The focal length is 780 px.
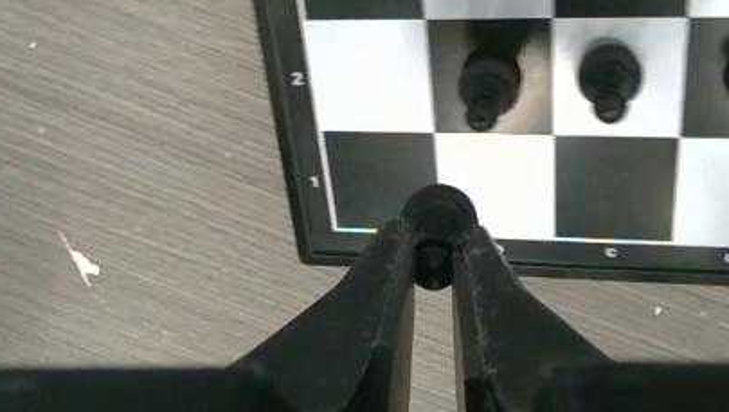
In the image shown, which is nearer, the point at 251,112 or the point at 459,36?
the point at 459,36

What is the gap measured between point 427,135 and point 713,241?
0.268 feet

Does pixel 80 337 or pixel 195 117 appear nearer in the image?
pixel 195 117

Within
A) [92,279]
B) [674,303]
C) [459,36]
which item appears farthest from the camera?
[92,279]

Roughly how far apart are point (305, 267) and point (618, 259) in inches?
4.09

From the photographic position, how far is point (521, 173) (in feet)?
0.68

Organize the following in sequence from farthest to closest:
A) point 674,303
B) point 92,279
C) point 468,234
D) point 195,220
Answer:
point 92,279, point 195,220, point 674,303, point 468,234

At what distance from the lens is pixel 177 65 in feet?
0.78

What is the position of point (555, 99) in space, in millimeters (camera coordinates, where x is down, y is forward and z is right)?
(-27, 192, 48)

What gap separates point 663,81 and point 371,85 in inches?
2.92

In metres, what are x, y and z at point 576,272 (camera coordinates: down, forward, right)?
(0.019, 0.217, 0.060)

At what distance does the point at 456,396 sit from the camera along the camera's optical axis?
0.133 ft

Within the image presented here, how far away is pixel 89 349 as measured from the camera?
1.031 ft

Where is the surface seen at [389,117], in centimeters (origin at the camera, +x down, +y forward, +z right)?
(-2.4, 20.8, 0.7)

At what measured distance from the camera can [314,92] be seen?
0.21 metres

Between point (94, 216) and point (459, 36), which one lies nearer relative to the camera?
point (459, 36)

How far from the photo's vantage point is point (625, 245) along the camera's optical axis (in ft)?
0.69

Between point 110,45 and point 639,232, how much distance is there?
0.16 meters

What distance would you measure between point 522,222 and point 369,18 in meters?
0.07

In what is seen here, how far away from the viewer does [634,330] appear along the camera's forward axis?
24.3cm

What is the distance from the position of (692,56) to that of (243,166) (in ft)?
0.45

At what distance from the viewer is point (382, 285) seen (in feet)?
0.35

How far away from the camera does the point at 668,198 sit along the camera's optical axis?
0.649 feet
